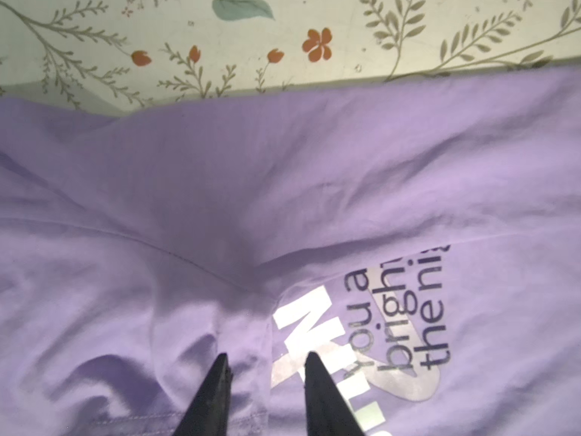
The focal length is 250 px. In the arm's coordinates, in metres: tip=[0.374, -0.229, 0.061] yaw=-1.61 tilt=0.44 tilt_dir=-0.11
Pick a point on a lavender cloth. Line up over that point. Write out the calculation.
Lavender cloth: at (110, 247)
Where the gripper would land: (260, 323)
Error right in the picture ~ -0.081 m
Error up in the picture ~ 0.038 m
Picture right, in the arm's axes = (cos(yaw), sin(yaw)) = (cos(-1.61), sin(-1.61)) = (-0.039, -0.999)
Picture up, in the arm's axes = (-sin(yaw), cos(yaw)) = (0.999, -0.039)
Move = error right * picture right + error up * picture up = -0.081 * (-0.039, -0.999) + 0.038 * (0.999, -0.039) = (0.041, 0.079) m
New position = tip + move = (0.374, -0.229) + (0.041, 0.079) = (0.415, -0.150) m
Distance to move = sqrt(0.041**2 + 0.079**2) = 0.089 m
Lined up already (within 0.02 m)? 0.089 >= 0.02, so no
